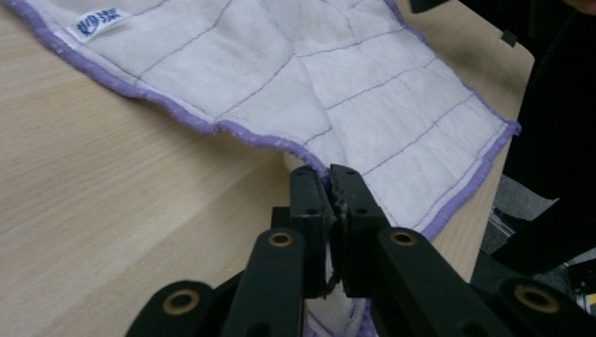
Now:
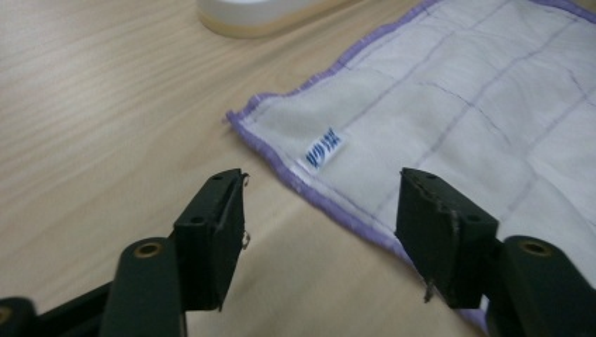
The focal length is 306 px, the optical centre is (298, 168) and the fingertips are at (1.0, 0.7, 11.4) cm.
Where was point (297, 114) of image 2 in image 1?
out of view
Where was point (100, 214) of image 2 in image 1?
out of view
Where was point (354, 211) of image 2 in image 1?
[119, 73]
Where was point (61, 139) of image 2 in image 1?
out of view
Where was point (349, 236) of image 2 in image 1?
[107, 94]
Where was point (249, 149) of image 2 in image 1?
[4, 6]
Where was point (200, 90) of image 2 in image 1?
out of view
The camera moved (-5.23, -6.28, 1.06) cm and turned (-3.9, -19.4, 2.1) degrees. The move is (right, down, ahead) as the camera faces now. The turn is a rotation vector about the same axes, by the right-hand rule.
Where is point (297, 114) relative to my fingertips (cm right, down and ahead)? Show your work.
Match in image 1: out of view, so can't triangulate
Depth by eye ≈ 17.3 cm
Right of the camera = (x - centre x) · depth / focal length = (297 - 298) · 17.3 / 306 = -0.1 cm
Down from the camera = (y - centre y) · depth / focal length = (114 - 168) · 17.3 / 306 = -3.1 cm
From the fingertips = (right, down, depth) - fingertips = (-0.1, -3.1, 17.3) - (1.0, 0.7, 11.4) = (-1.1, -3.8, 5.9) cm
Between the fingers? no
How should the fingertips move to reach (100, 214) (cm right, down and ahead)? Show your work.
Match in image 1: out of view, so can't triangulate
Depth by eye ≈ 13.3 cm
Right of the camera = (x - centre x) · depth / focal length = (100 - 298) · 13.3 / 306 = -8.6 cm
Down from the camera = (y - centre y) · depth / focal length = (214 - 168) · 13.3 / 306 = 2.0 cm
From the fingertips = (right, down, depth) - fingertips = (-8.6, 2.0, 13.3) - (1.0, 0.7, 11.4) = (-9.6, 1.3, 1.9) cm
Between the fingers? no
